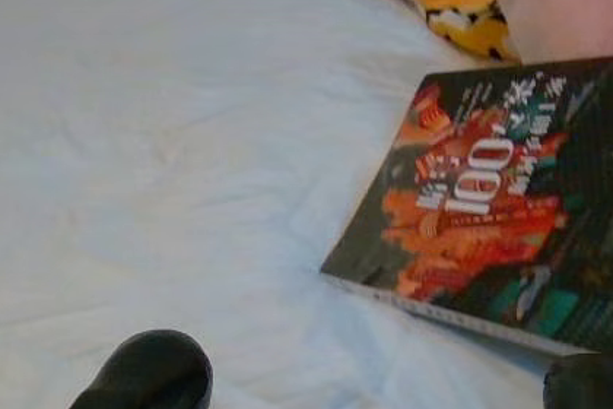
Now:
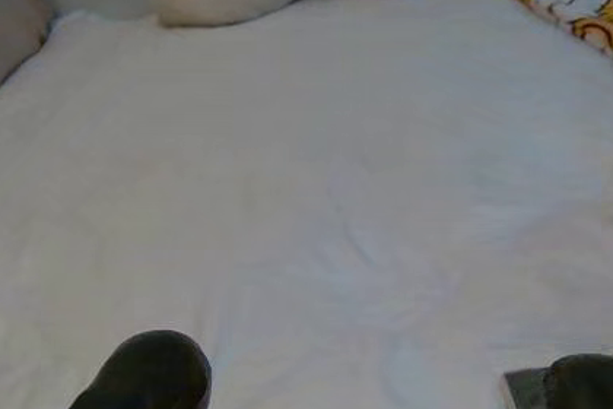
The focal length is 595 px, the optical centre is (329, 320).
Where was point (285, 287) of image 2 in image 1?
out of view
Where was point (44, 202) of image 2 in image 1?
out of view
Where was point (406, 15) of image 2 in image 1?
out of view
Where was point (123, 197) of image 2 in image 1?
out of view
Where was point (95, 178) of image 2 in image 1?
out of view
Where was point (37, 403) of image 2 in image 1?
out of view
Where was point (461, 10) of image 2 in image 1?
out of view
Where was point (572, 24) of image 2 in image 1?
out of view
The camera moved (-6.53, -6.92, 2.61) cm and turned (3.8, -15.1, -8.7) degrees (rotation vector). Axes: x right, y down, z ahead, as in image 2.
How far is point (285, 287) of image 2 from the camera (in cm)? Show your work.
Match in image 1: out of view, so can't triangulate
Depth by eye ≈ 41.5 cm
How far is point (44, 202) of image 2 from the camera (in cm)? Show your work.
Match in image 1: out of view, so can't triangulate
Depth by eye ≈ 54.9 cm
